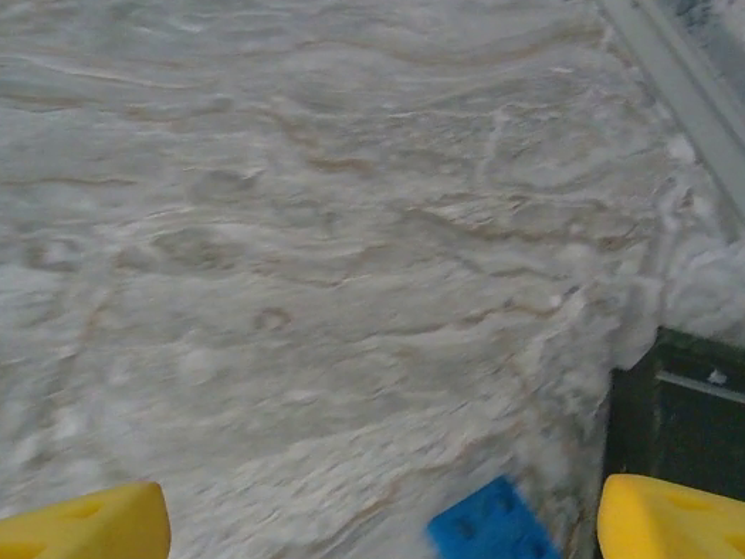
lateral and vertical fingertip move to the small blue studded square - Right: 3.6 cm, then down: 7.4 cm.
